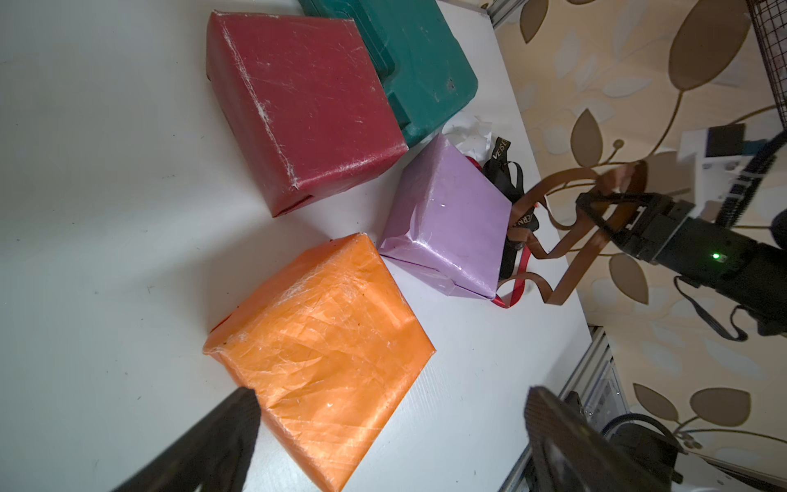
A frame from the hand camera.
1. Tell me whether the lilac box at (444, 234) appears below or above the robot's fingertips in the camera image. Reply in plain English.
The lilac box at (444, 234) appears above the robot's fingertips in the camera image.
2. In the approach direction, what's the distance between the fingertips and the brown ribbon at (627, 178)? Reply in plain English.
Looking down the gripper's axis, the fingertips are behind the brown ribbon at (627, 178) by 27.1 cm.
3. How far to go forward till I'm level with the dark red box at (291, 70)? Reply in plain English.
The gripper's remaining advance to be level with the dark red box at (291, 70) is 19.5 cm.
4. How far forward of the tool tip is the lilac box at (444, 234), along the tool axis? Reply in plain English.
Looking down the gripper's axis, the fingertips are behind the lilac box at (444, 234) by 19.8 cm.
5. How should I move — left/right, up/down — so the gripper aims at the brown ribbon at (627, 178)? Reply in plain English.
Pointing the fingers straight at the brown ribbon at (627, 178) calls for a shift of 28.7 cm right and 0.5 cm up.
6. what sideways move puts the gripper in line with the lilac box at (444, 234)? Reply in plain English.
Lining my fingers up with the lilac box at (444, 234) takes a sideways move of 5.4 cm right.
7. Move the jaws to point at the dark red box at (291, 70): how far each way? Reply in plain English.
To aim the arm at the dark red box at (291, 70), jog it 8.2 cm left and 10.6 cm up.
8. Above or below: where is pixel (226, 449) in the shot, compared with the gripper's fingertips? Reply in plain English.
In the shot, pixel (226, 449) is below the gripper's fingertips.
